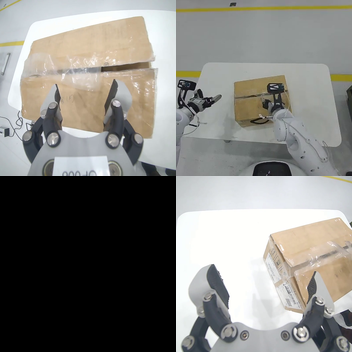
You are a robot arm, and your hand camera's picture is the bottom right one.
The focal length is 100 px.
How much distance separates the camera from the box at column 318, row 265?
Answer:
The depth is 25.9 centimeters.
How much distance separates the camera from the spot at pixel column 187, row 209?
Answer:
The depth is 117.2 centimeters.
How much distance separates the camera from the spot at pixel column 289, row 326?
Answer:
The depth is 5.9 centimeters.
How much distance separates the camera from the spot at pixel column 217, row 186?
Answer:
The depth is 140.2 centimeters.
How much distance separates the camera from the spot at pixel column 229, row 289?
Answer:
The depth is 35.7 centimeters.
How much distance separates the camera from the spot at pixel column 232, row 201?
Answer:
The depth is 134.1 centimeters.
